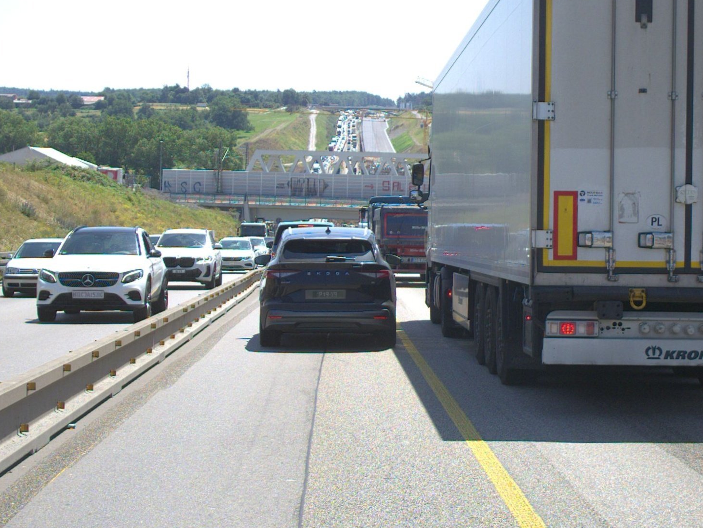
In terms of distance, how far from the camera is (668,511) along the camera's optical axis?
922 cm

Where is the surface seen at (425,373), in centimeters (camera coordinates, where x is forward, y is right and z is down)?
(1800, 81, 119)

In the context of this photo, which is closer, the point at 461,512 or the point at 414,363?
the point at 461,512

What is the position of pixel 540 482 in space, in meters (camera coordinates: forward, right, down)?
(10.14, 1.16, 1.33)

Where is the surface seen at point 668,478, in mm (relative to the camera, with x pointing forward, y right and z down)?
(10451, 2003, 1344)

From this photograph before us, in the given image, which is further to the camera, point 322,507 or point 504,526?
point 322,507

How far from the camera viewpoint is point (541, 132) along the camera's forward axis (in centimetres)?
1329

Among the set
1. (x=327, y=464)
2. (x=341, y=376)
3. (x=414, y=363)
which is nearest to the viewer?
(x=327, y=464)

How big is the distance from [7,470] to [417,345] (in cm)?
1314

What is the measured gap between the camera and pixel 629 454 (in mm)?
12020

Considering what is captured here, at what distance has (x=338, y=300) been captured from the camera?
68.0ft

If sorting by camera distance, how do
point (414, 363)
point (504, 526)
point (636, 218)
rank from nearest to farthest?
point (504, 526) → point (636, 218) → point (414, 363)

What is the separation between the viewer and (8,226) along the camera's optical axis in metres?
76.9

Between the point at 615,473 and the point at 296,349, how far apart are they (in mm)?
11014

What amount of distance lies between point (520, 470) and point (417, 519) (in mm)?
1964

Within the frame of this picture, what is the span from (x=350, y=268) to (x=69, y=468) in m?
10.4

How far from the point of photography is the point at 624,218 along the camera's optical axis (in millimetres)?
13070

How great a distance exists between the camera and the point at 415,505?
929cm

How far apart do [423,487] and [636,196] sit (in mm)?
4098

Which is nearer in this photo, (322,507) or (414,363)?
(322,507)

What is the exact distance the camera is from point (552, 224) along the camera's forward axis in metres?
13.1

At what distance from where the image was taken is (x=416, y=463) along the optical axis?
36.2ft

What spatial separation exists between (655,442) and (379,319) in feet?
28.2
